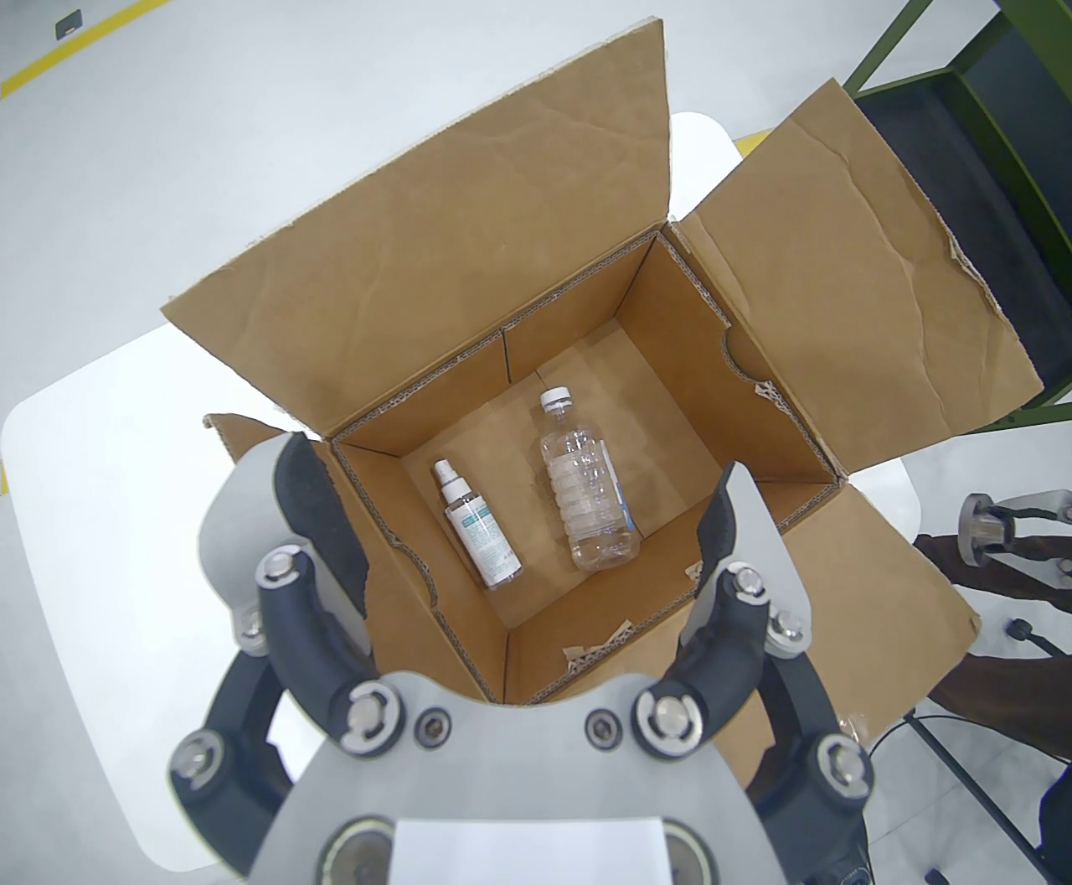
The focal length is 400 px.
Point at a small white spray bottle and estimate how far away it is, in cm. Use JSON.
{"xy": [476, 524], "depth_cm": 39.0}
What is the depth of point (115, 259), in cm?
107.8
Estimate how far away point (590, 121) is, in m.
0.220
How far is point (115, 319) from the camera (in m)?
1.066
